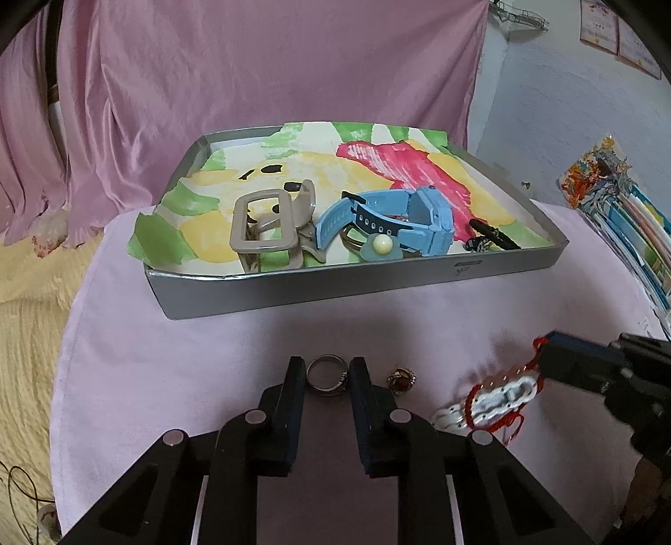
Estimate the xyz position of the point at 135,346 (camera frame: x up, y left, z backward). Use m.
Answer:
(-0.038, 0.112, -0.116)

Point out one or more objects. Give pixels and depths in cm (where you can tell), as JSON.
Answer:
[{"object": "yellow blanket", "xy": [14, 298]}, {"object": "silver tray", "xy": [331, 289], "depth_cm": 14.5}, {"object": "small gold ring", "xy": [402, 380]}, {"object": "colourful packet", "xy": [622, 218]}, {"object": "bracelet", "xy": [503, 395]}, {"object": "silver ring", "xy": [327, 378]}]

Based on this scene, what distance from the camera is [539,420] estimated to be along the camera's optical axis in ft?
0.362

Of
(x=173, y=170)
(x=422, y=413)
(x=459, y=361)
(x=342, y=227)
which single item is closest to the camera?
(x=422, y=413)

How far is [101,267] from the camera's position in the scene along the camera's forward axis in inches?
6.01

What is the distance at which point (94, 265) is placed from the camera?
15.3 centimetres

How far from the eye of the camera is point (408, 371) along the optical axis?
12.1 centimetres

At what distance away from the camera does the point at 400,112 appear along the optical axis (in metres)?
0.877

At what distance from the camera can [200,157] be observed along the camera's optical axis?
253 mm

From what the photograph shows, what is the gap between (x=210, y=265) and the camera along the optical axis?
0.154m

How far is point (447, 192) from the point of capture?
28.6cm

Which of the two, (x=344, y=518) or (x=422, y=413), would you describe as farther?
(x=422, y=413)

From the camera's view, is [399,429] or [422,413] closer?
[399,429]

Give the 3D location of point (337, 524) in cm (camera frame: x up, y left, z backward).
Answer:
(-10.1, -0.2, -7.4)

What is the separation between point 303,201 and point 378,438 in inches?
4.94

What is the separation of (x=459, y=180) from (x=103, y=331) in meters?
0.393

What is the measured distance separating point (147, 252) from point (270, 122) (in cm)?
83.4

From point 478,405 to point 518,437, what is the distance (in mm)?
46
